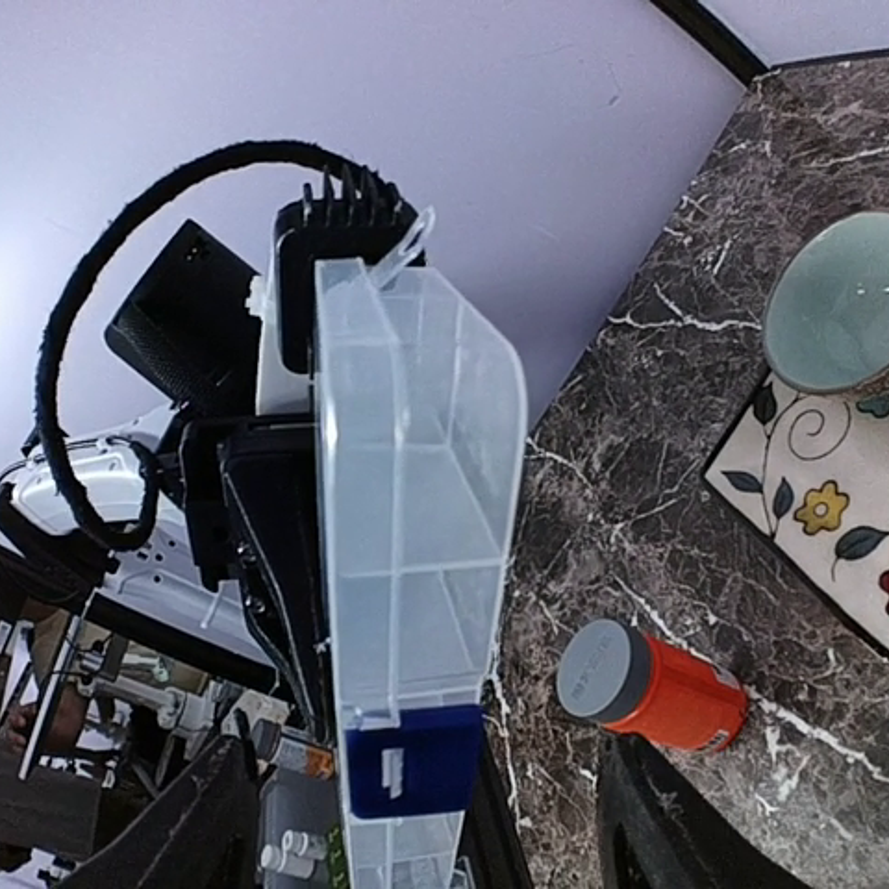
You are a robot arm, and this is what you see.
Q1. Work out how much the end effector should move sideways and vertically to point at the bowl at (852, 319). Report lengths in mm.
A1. Needs 248 mm to the right and 21 mm up to point at the bowl.

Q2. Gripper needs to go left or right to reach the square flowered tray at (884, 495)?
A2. Confirmed: right.

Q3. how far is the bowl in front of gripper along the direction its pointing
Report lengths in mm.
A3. Still 248 mm.

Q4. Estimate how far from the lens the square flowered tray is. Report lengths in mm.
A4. I'd estimate 279 mm.

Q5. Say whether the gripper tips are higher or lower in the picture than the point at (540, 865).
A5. In the picture, the gripper tips appear higher than the point at (540, 865).

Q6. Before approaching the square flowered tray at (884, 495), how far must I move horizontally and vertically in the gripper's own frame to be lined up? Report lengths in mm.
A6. The sideways and vertical offset from the gripper's axis to the square flowered tray at (884, 495) is 245 mm to the right and 57 mm down.

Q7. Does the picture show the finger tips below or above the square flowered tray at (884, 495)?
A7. In the picture, the finger tips are below the square flowered tray at (884, 495).

